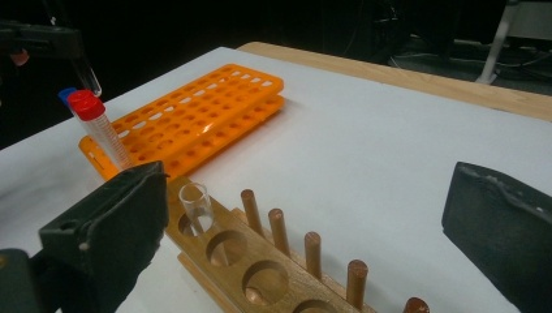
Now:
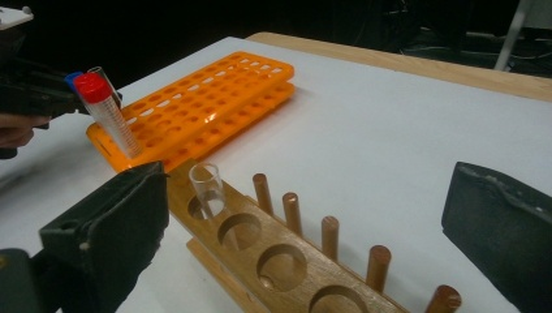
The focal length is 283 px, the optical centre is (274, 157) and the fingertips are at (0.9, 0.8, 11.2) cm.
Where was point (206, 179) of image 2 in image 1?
[195, 198]
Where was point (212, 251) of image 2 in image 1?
[200, 266]
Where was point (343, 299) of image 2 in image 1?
[323, 311]
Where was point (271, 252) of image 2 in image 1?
[257, 267]
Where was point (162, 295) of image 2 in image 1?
[153, 307]
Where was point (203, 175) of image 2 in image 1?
[193, 194]
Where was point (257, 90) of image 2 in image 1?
[247, 103]
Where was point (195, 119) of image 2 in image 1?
[187, 132]
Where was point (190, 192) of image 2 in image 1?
[180, 209]
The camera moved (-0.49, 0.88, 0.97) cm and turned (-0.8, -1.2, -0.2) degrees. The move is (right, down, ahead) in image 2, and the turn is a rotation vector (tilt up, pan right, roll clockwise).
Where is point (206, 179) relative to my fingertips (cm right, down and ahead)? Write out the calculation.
Same point in image 1: (195, 198)
Lens distortion: small
With the camera's turn undone = (195, 198) rotated by (0.8, 1.2, 0.2) degrees = (201, 193)
Parallax in y = 193 - 179 = 14 px
Pixels from centre = 193 - 157 = 36 px
Depth = (focal length * move down - pixels from centre * move ahead) / parallax = (283 * 0.88 - 36 * 0.97) / 14 = (249.04 - 34.92) / 14 = 214.12 / 14 = 15.3 cm
Right of the camera = (x - centre x) * depth / focal length = (206 - 274) * 15.3 / 283 = -3.7 cm
Down from the camera = (y - centre y) * depth / focal length = (179 - 157) * 15.3 / 283 = 1.2 cm
From the fingertips = (right, down, depth) - fingertips = (-3.7, 1.2, 15.3) - (0.9, 0.8, 11.2) = (-4.6, 0.4, 4.1) cm
Between the fingers? no
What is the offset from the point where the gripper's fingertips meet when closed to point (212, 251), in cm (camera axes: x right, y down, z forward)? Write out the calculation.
Same point in image 1: (200, 266)
Lens distortion: small
With the camera's turn undone = (200, 266) rotated by (0.8, 1.2, 0.2) degrees = (206, 261)
Parallax in y = 261 - 251 = 10 px
Pixels from centre = 261 - 157 = 104 px
Depth = (focal length * move down - pixels from centre * move ahead) / parallax = (283 * 0.88 - 104 * 0.97) / 10 = (249.04 - 100.88) / 10 = 148.16 / 10 = 14.8 cm
Right of the camera = (x - centre x) * depth / focal length = (212 - 274) * 14.8 / 283 = -3.2 cm
Down from the camera = (y - centre y) * depth / focal length = (251 - 157) * 14.8 / 283 = 4.9 cm
From the fingertips = (right, down, depth) - fingertips = (-3.2, 4.9, 14.8) - (0.9, 0.8, 11.2) = (-4.1, 4.1, 3.6) cm
Between the fingers? no
